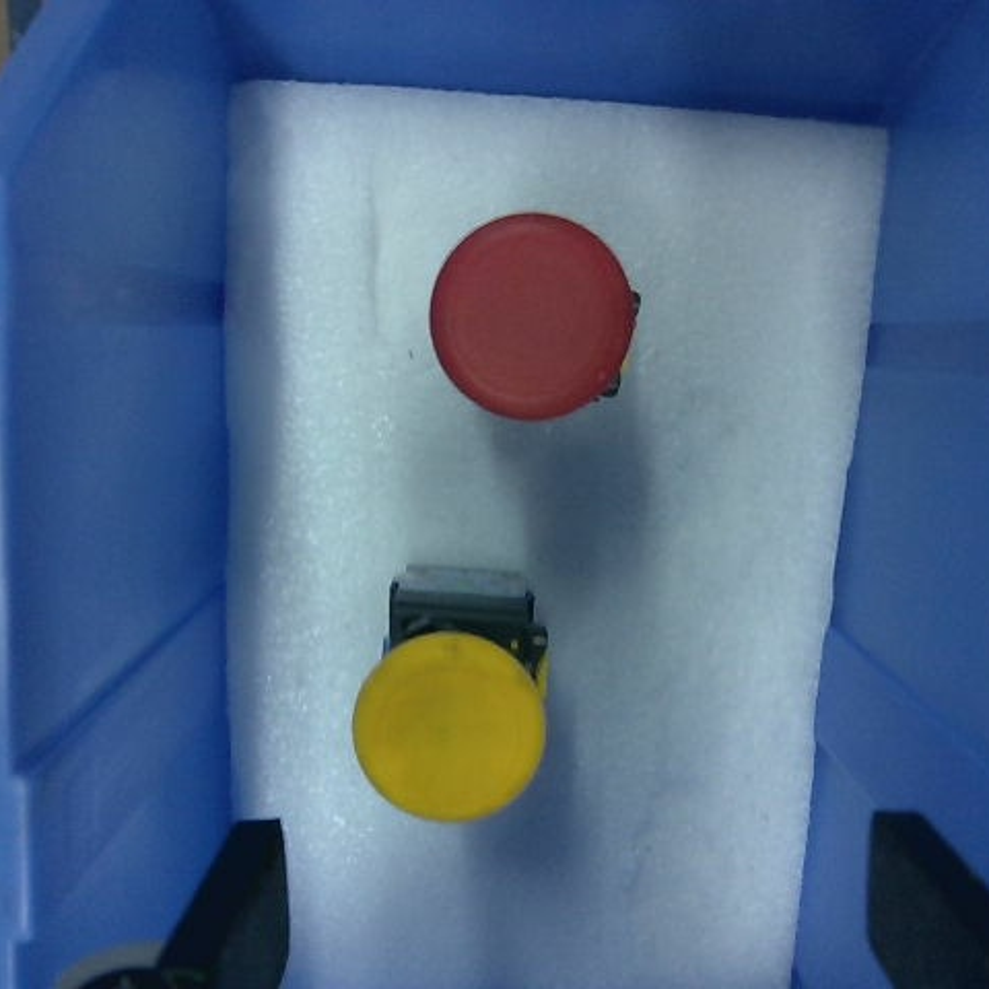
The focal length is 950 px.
From the current fingertip position, the red button seen at column 530, row 314 is reached by moving 0.2 inches left, 3.5 inches up and 0.9 inches forward.
The forward offset of the yellow button seen at column 452, row 726 from the gripper's fingertips along the gripper's pointing direction is 1.4 inches.
The gripper is lined up with the yellow button seen at column 452, row 726 once it moves 0.8 inches left and 0.3 inches up.
